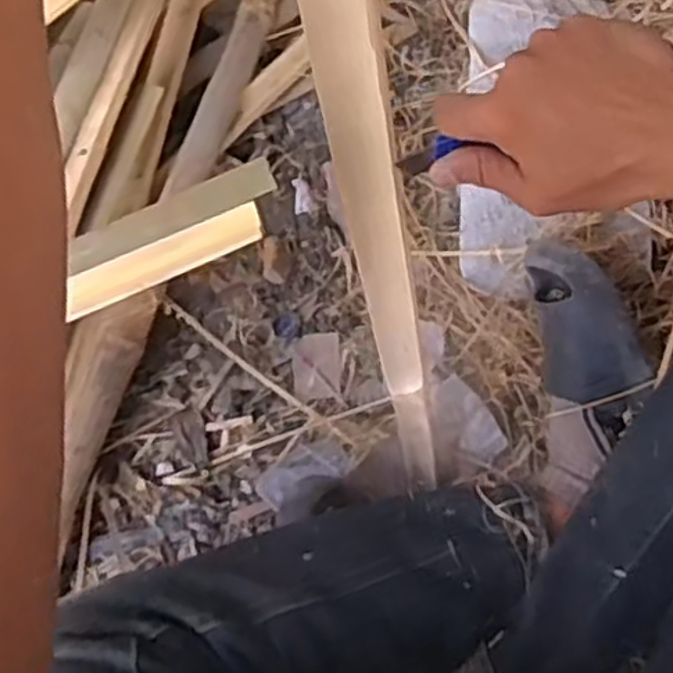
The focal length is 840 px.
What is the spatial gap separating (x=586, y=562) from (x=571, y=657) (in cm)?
6.8

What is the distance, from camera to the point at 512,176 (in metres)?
0.402

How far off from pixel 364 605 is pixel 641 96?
454 mm

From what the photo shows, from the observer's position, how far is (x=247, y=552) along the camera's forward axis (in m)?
0.711

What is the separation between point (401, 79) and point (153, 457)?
495mm

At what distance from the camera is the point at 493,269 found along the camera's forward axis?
82.6 cm

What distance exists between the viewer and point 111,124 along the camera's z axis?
0.891 metres

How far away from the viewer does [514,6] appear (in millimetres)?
888

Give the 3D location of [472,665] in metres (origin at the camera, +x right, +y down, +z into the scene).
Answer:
(0.113, 0.252, 0.711)

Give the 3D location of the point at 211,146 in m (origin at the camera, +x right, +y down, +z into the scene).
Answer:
(-0.135, -0.216, 0.959)

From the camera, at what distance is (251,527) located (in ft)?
2.859

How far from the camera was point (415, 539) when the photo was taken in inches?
28.16

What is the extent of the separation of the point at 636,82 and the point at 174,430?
0.650m

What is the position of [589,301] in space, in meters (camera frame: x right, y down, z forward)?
(0.222, -0.030, 0.719)

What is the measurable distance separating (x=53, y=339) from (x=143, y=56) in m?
0.742

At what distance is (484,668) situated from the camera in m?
0.707

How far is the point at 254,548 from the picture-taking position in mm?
721

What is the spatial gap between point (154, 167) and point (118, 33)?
146mm
